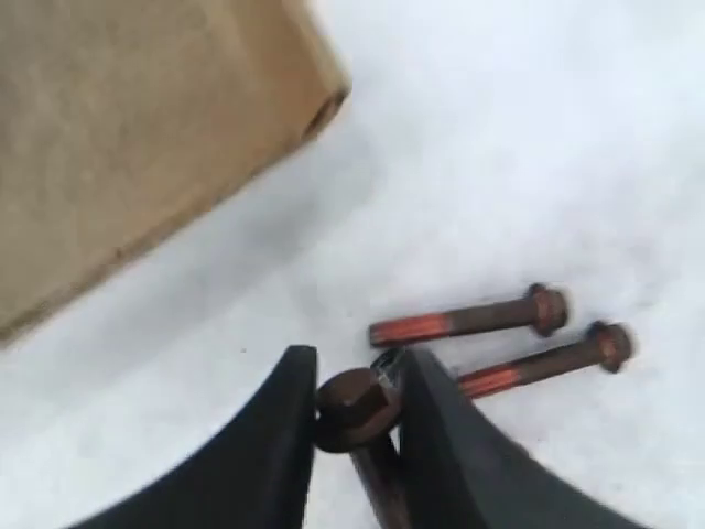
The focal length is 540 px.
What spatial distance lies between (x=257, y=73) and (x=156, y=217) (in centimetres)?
5.6

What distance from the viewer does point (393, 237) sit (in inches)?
7.71

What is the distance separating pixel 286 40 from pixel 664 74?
154 millimetres

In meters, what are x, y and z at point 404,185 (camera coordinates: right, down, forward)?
(0.018, -0.020, 0.196)

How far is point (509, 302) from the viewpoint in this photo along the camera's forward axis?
19.6cm

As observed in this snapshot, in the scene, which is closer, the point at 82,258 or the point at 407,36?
the point at 82,258

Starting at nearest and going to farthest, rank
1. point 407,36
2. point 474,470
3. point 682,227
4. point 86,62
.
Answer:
point 474,470 < point 86,62 < point 407,36 < point 682,227

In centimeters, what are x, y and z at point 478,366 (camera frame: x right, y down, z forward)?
(4.7, 4.7, 20.4)

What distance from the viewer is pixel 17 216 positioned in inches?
6.60

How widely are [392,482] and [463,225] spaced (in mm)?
108

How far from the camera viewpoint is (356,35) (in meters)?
0.188

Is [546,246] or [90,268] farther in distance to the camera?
[546,246]

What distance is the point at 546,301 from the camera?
0.194m

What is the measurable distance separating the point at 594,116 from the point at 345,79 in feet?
0.326

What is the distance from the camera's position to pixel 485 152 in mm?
202

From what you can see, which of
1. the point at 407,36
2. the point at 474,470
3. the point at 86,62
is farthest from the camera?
the point at 407,36

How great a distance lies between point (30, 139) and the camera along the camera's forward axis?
0.167 m

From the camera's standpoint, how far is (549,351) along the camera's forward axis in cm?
20.1

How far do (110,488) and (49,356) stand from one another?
0.155 feet

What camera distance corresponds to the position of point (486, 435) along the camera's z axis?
8.1 centimetres

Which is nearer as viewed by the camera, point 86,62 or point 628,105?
point 86,62

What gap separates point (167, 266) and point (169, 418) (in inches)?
1.99

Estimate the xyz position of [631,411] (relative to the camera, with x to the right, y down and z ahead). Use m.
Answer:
(0.110, 0.068, 0.217)
